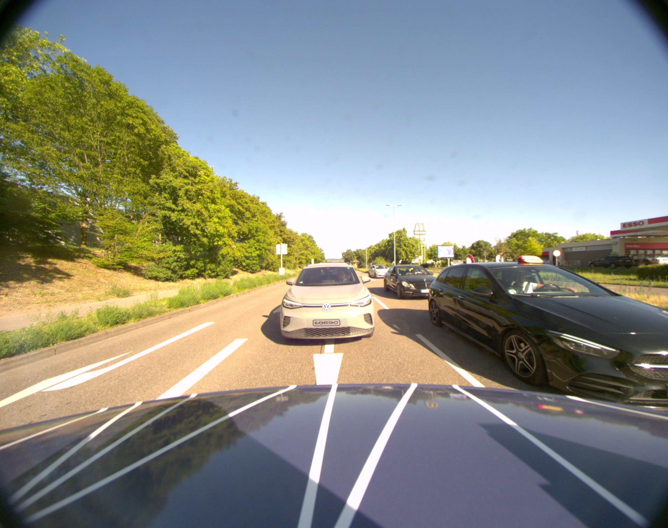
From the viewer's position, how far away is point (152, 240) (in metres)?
18.0

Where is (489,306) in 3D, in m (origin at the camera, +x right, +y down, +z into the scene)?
(2.26, 0.59, 3.45)

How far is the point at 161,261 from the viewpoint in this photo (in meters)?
14.7

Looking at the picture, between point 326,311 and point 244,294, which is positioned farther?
point 244,294

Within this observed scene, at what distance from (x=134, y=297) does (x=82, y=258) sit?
5230 mm

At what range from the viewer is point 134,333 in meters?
6.27

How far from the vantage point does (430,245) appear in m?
78.5

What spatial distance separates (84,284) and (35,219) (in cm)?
305

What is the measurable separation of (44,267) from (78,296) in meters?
2.97

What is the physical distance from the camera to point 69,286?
33.3ft

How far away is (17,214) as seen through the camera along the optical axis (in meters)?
9.53

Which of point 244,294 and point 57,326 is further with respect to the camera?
point 244,294

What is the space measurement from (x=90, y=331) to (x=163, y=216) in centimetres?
1014

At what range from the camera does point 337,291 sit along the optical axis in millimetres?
5165

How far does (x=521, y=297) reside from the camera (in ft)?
14.4

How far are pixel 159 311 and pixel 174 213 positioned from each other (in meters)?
8.13

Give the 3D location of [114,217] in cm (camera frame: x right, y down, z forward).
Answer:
(-1356, -300, 1437)

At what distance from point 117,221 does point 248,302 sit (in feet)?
36.8

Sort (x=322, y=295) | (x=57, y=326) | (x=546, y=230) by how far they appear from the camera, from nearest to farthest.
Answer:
(x=322, y=295)
(x=57, y=326)
(x=546, y=230)

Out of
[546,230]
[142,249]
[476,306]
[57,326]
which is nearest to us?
[476,306]

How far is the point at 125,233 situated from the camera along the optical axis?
17.3 meters

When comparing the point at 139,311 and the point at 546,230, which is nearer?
the point at 139,311

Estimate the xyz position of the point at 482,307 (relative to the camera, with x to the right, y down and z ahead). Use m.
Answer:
(2.25, 0.63, 3.57)
